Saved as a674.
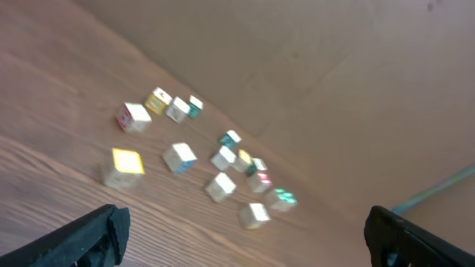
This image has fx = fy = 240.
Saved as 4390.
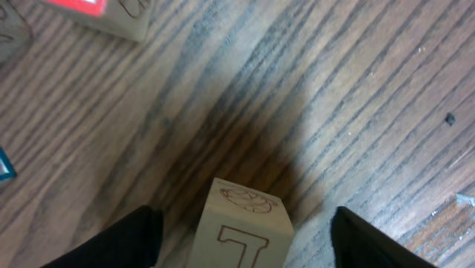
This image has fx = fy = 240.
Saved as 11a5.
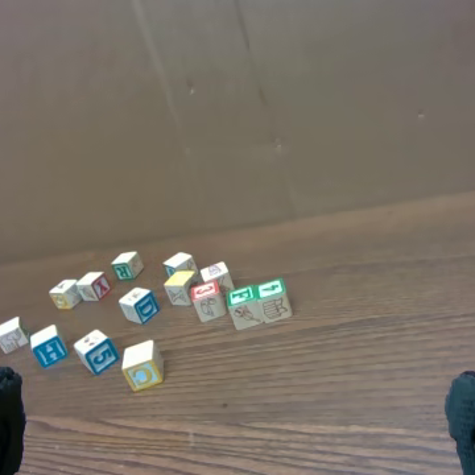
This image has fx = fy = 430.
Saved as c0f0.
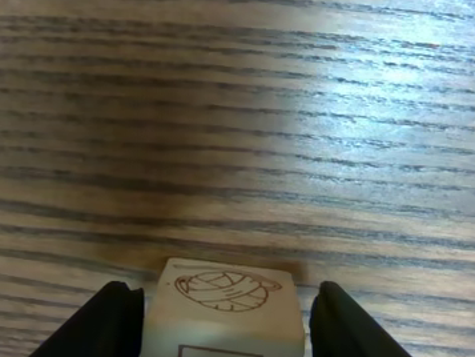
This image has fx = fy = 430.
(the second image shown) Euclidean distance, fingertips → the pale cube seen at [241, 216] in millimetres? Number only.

19

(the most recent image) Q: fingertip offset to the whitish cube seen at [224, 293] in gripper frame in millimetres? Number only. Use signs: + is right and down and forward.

(+4, -5, -1)

